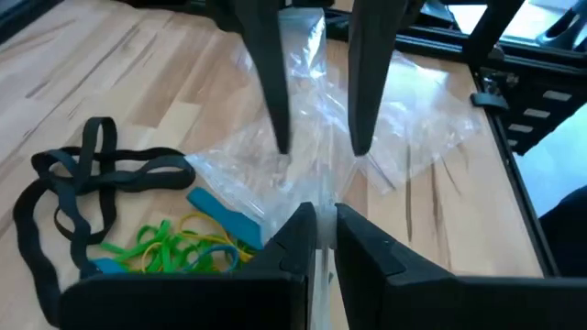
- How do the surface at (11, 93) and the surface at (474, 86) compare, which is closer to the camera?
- the surface at (11, 93)
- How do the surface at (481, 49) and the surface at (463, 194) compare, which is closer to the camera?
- the surface at (463, 194)
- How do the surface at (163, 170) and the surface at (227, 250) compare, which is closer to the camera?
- the surface at (227, 250)
